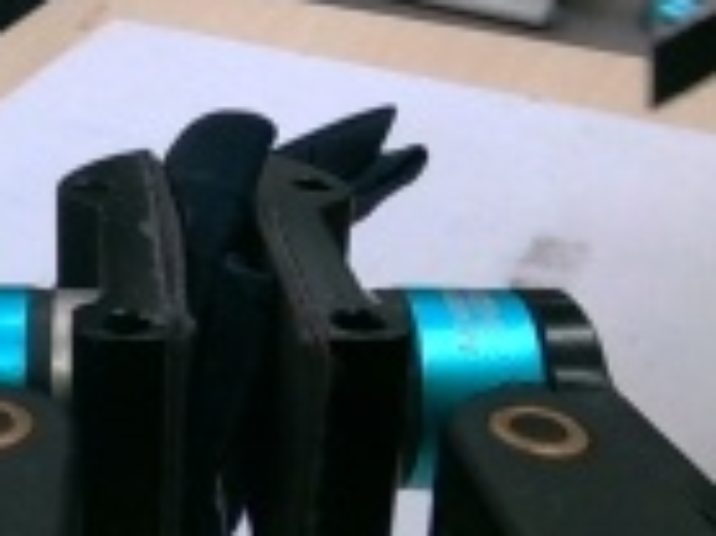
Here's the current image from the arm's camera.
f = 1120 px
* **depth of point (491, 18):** 86 inches
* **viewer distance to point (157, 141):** 22 inches
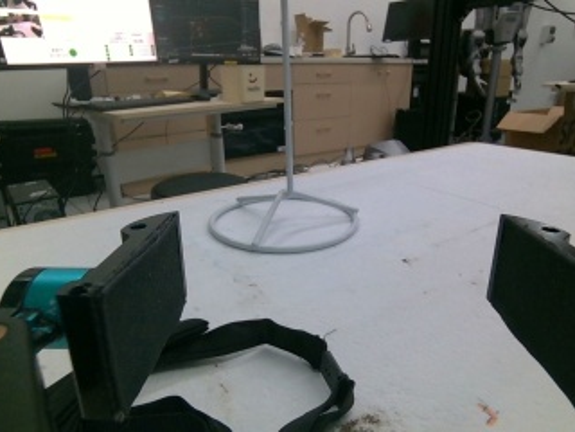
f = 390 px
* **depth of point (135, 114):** 52 inches
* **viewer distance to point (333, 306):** 9 inches
